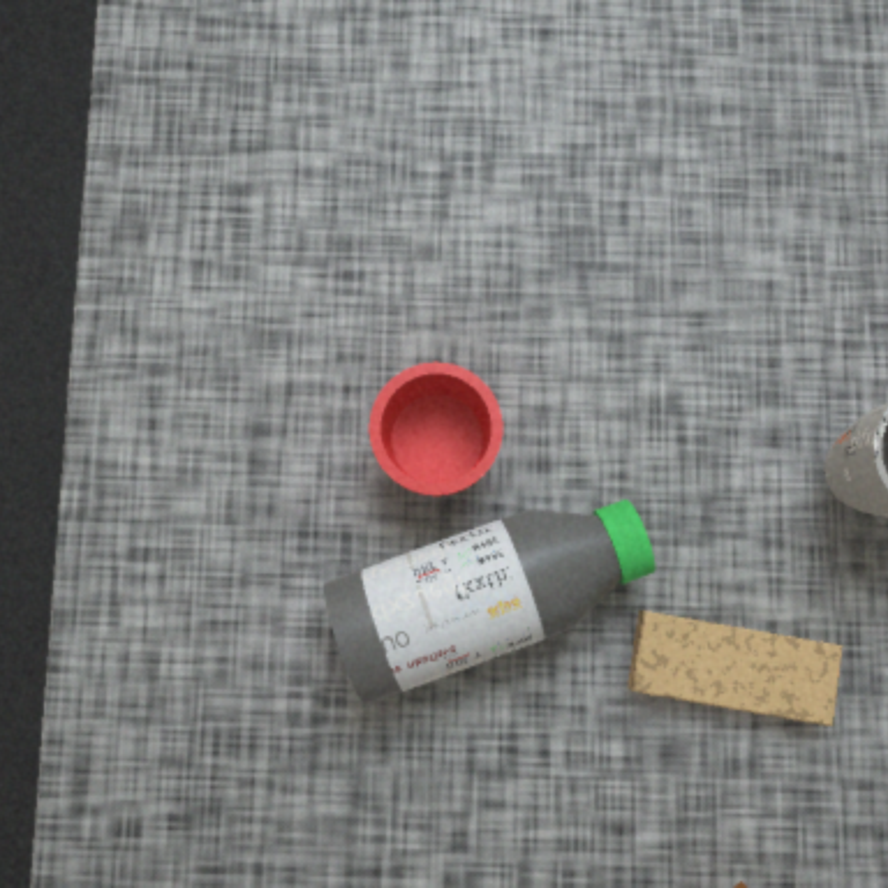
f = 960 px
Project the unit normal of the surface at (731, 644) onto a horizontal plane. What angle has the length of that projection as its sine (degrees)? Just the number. 0
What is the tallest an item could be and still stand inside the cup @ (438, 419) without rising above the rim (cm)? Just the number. 3.1
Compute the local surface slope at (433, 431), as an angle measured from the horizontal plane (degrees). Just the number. 0
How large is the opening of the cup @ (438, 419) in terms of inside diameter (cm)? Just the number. 4.2
